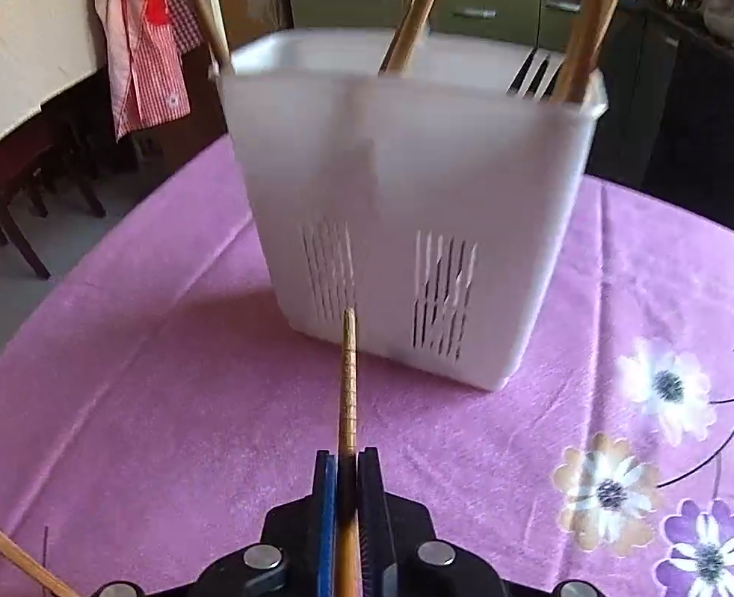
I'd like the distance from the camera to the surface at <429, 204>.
152 millimeters.
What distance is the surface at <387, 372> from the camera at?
242 millimeters.
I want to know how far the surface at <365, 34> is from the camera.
171 millimeters.
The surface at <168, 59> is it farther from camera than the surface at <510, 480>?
Yep.
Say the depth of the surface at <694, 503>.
175 millimeters.
